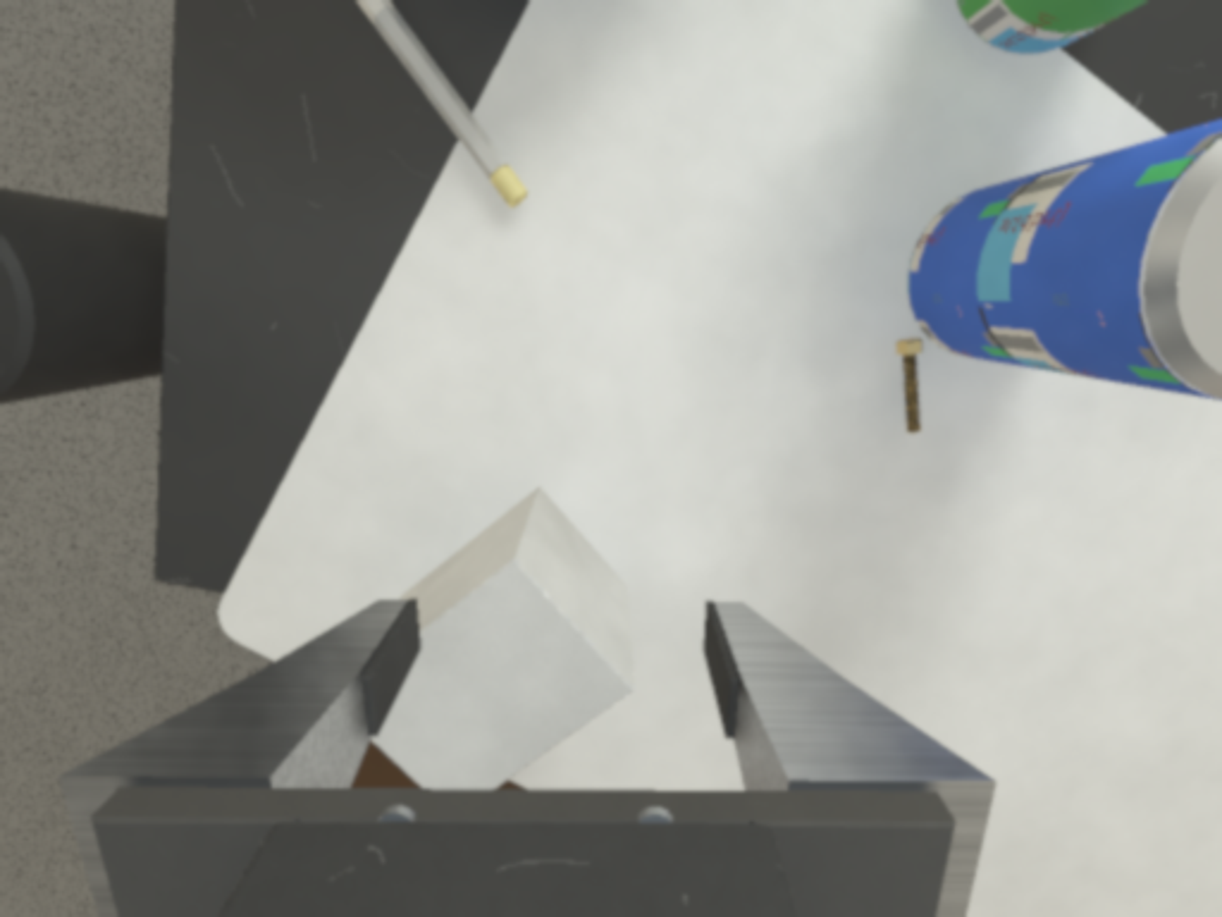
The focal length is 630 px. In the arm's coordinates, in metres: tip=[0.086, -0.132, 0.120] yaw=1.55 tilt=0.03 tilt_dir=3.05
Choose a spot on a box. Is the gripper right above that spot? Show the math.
Box: pixel (509, 650)
Where the gripper would land: (581, 476)
Error right in the image ≈ -0.020 m
Error up in the image ≈ -0.037 m
Image right, in the arm's axes = (cos(yaw), sin(yaw)) = (cos(1.55), sin(1.55)) = (0.021, 1.000)
Image up, in the arm's axes = (-sin(yaw), cos(yaw)) = (-1.000, 0.021)
Move = error right × image right + error up × image up = -0.020 × (0.021, 1.000) + (-0.037) × (-1.000, 0.021) = (0.037, -0.021) m
Target = tip + move = (0.086, -0.132) + (0.037, -0.021) = (0.123, -0.153) m
Length of the move = √(0.037² + (-0.021)²) = 0.043 m
Lined up (within 0.02 m)? 0.043 ≥ 0.02, so no
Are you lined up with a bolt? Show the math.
Bolt: pixel (910, 380)
Where the gripper would land: (581, 476)
Error right in the image ≈ 0.136 m
Error up in the image ≈ 0.044 m
Image right, in the arm's axes = (cos(yaw), sin(yaw)) = (cos(1.55), sin(1.55)) = (0.021, 1.000)
Image up, in the arm's axes = (-sin(yaw), cos(yaw)) = (-1.000, 0.021)
Move = error right × image right + error up × image up = 0.136 × (0.021, 1.000) + 0.044 × (-1.000, 0.021) = (-0.041, 0.137) m
Target = tip + move = (0.086, -0.132) + (-0.041, 0.137) = (0.045, 0.005) m
Length of the move = √((-0.041)² + 0.137²) = 0.143 m
Lined up (within 0.02 m)? 0.143 ≥ 0.02, so no
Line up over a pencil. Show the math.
Pencil: pixel (445, 99)
Where the gripper would land: (581, 476)
Error right in the image ≈ -0.049 m
Error up in the image ≈ 0.145 m
Image right, in the arm's axes = (cos(yaw), sin(yaw)) = (cos(1.55), sin(1.55)) = (0.021, 1.000)
Image up, in the arm's axes = (-sin(yaw), cos(yaw)) = (-1.000, 0.021)
Move = error right × image right + error up × image up = -0.049 × (0.021, 1.000) + 0.145 × (-1.000, 0.021) = (-0.146, -0.046) m
Target = tip + move = (0.086, -0.132) + (-0.146, -0.046) = (-0.060, -0.178) m
Length of the move = √((-0.146)² + (-0.046)²) = 0.153 m
Lined up before the move (within 0.02 m)? 0.153 ≥ 0.02, so no
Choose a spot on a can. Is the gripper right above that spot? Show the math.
Can: pixel (1087, 268)
Where the gripper would land: (581, 476)
Error right in the image ≈ 0.130 m
Error up in the image ≈ 0.084 m
Image right, in the arm's axes = (cos(yaw), sin(yaw)) = (cos(1.55), sin(1.55)) = (0.021, 1.000)
Image up, in the arm's axes = (-sin(yaw), cos(yaw)) = (-1.000, 0.021)
Move = error right × image right + error up × image up = 0.130 × (0.021, 1.000) + 0.084 × (-1.000, 0.021) = (-0.081, 0.132) m
Target = tip + move = (0.086, -0.132) + (-0.081, 0.132) = (0.005, 0.000) m
Length of the move = √((-0.081)² + 0.132²) = 0.155 m
Lined up (within 0.02 m)? 0.155 ≥ 0.02, so no
